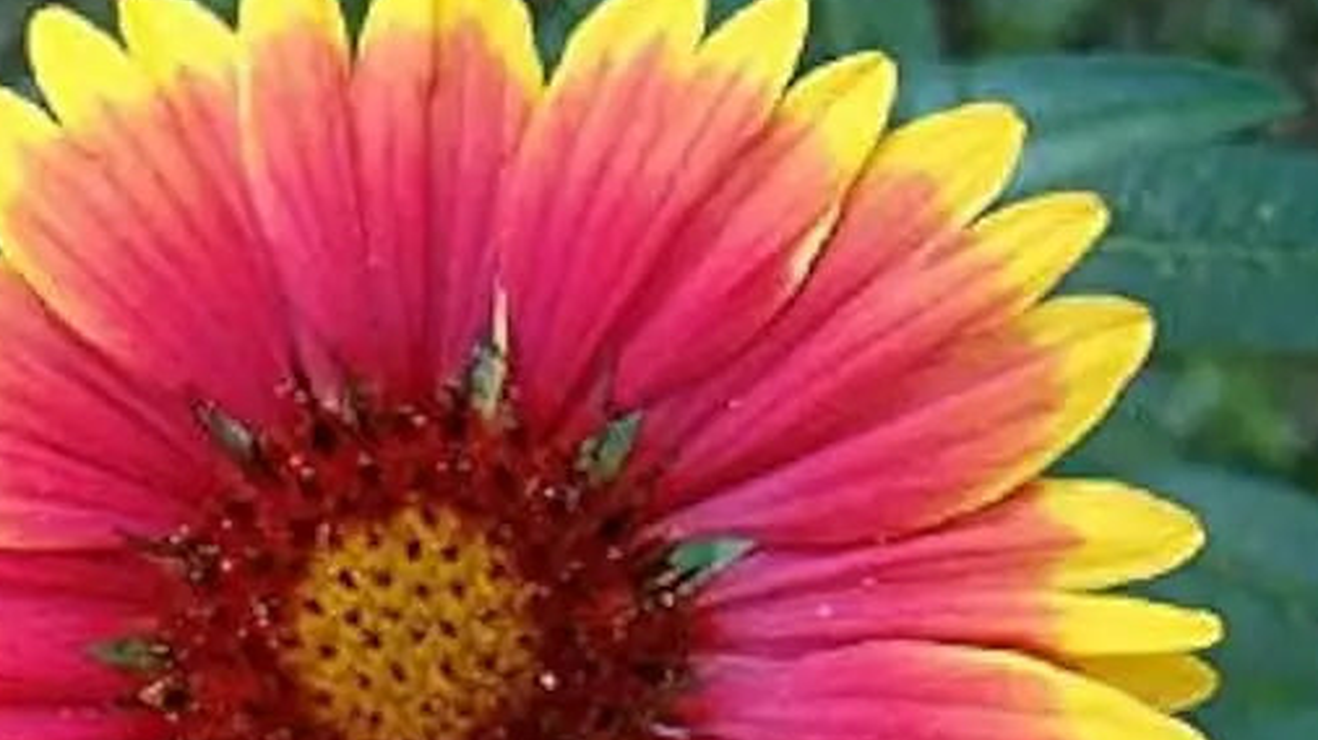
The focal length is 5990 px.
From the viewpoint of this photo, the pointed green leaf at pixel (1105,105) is 319 mm away.
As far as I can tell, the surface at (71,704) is 300 mm from the camera.
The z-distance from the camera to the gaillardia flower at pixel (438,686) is 300 mm.
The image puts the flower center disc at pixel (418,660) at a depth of 301 mm.
